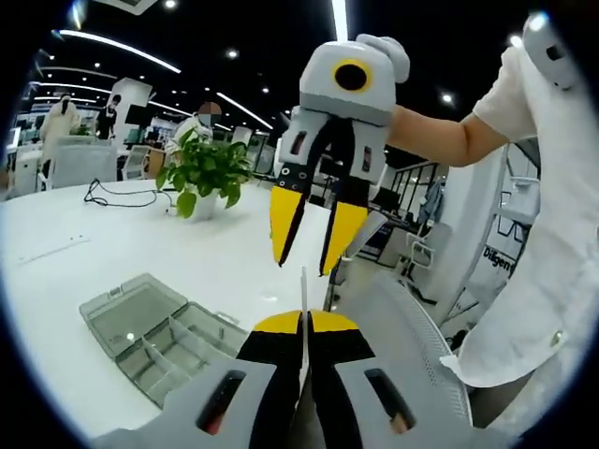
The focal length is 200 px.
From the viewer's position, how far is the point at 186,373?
157 millimetres

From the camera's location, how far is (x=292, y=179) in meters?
0.128

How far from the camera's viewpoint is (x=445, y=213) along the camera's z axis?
6.956 ft

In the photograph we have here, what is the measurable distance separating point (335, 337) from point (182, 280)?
36.6 cm

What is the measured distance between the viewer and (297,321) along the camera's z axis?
0.304 ft

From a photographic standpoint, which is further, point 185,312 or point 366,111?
point 185,312

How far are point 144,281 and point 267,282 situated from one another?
0.267 m

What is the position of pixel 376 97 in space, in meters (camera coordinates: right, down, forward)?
(0.054, -0.093, 0.117)

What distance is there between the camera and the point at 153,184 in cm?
86.1

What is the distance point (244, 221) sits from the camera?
78.7 cm

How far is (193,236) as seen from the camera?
1.683 ft

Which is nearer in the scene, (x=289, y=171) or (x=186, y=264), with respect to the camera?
(x=289, y=171)

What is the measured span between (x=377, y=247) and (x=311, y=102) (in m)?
3.248

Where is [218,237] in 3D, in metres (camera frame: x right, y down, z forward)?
(-0.265, 0.042, 0.570)

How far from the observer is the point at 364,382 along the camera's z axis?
4.3 centimetres

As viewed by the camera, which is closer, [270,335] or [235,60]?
[270,335]

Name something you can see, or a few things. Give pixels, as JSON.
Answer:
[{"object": "thin clear divider", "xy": [304, 295]}]

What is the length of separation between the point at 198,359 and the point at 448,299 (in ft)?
7.668
